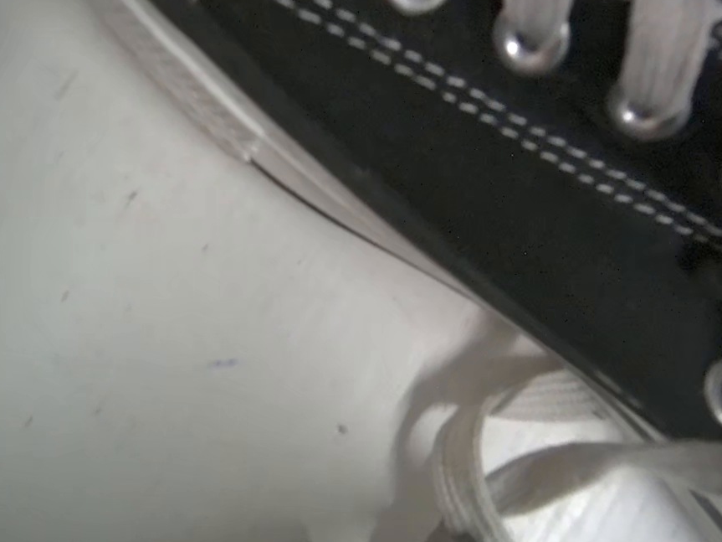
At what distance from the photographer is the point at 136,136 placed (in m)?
0.096

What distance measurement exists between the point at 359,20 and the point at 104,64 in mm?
49

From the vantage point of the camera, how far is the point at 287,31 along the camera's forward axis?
0.230ft

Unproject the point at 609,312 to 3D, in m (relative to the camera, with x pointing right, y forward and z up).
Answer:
(0.034, 0.076, -0.005)

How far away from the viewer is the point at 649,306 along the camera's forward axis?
0.247 ft

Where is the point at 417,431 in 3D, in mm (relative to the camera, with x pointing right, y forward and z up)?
(10, 102, -27)

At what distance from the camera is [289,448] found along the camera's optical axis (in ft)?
0.324

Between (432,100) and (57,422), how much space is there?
0.076m

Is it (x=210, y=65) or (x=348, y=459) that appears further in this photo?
(x=348, y=459)

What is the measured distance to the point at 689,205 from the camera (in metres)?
0.072

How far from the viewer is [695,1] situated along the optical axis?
0.065 metres

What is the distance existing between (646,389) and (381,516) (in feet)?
0.165

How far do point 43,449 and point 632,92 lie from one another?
0.329 feet

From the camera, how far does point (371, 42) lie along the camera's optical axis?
70 mm

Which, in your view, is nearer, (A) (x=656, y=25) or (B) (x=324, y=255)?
(A) (x=656, y=25)

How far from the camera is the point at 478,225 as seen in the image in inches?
2.92

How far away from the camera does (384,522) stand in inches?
3.97

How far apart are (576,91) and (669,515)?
0.083 metres

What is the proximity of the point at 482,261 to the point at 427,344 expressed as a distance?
0.099 feet

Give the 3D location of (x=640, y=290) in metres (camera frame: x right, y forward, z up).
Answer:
(0.039, 0.075, -0.002)
